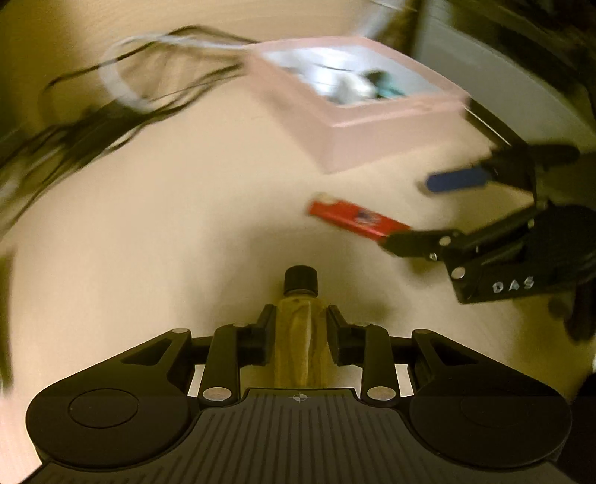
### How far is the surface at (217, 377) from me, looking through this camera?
Roughly 6.7 centimetres from the viewpoint.

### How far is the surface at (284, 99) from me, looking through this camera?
Roughly 25.0 centimetres from the viewpoint.

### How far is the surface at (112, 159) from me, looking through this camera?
Roughly 26.2 centimetres from the viewpoint.

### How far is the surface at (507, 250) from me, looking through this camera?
Roughly 10.9 centimetres from the viewpoint.

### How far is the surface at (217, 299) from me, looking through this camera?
Roughly 18.2 centimetres from the viewpoint.

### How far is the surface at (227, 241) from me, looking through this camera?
Roughly 20.7 centimetres from the viewpoint.

